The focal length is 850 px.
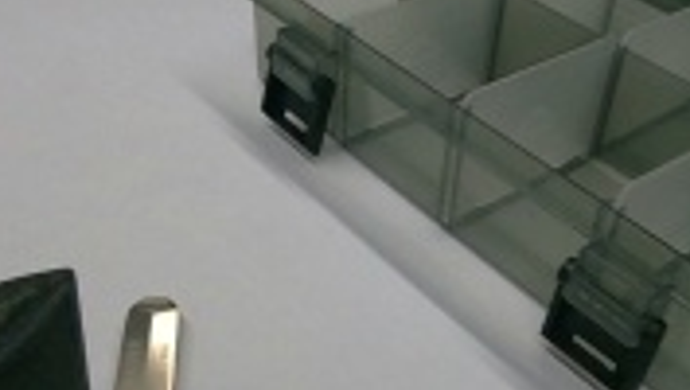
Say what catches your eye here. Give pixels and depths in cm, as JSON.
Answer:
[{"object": "stick", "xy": [146, 368], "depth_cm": 19.1}]

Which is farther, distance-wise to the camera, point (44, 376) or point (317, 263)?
point (317, 263)

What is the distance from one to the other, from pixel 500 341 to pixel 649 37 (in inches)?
4.25

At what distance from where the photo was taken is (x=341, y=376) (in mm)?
194

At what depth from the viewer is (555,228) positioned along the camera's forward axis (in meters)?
0.194

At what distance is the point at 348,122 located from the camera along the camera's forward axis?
25.3 centimetres

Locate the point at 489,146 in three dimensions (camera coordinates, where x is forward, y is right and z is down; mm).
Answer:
(203, 35, -12)

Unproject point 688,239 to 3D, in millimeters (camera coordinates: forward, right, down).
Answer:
(220, 93, 12)

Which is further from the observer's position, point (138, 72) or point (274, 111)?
point (138, 72)

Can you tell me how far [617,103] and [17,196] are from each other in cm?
17.3

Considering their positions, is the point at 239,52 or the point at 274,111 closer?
the point at 274,111

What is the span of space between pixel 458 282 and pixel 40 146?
131mm

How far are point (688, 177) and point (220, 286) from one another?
0.388 feet

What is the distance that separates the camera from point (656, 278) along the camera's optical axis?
170 mm

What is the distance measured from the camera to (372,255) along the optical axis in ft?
0.747

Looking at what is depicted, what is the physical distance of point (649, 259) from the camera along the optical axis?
0.171 m

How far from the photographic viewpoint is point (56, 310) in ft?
0.261

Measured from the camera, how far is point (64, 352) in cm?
8.1
